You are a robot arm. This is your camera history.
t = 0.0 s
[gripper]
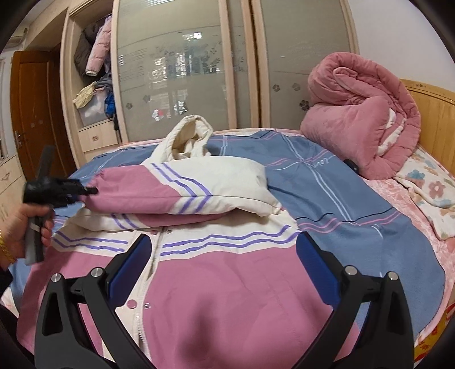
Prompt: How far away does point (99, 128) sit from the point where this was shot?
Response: Seen from the camera, point (99, 128) lies at a depth of 108.6 centimetres.

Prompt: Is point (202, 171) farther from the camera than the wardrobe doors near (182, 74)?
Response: no

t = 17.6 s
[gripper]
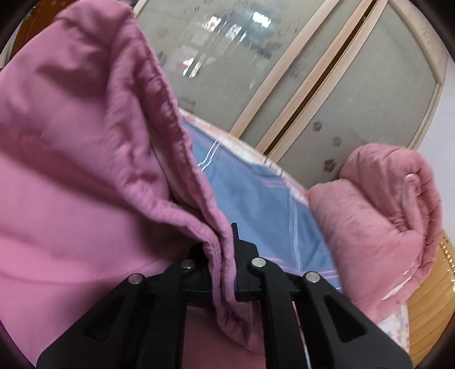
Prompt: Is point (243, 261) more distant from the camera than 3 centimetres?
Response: yes

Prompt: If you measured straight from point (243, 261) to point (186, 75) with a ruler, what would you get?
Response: Measured point to point, point (243, 261) and point (186, 75) are 78.8 centimetres apart.

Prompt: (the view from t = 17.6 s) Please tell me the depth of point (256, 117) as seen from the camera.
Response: The distance between the lens and point (256, 117) is 74.9 centimetres.

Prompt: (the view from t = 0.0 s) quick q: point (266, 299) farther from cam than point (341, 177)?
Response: no

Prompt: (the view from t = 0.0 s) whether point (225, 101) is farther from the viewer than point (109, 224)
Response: yes

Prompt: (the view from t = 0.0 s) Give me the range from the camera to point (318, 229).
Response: The distance between the lens and point (318, 229) is 28.6 centimetres.

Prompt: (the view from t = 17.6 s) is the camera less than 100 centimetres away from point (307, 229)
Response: yes

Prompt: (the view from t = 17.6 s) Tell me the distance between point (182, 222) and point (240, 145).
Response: From point (182, 222) to point (240, 145) it is 65.3 centimetres.

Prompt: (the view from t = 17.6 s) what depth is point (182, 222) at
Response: From the lens, point (182, 222) is about 7.7 centimetres away.

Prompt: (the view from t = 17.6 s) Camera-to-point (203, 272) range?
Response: The estimated depth of point (203, 272) from the camera is 7.3 centimetres.

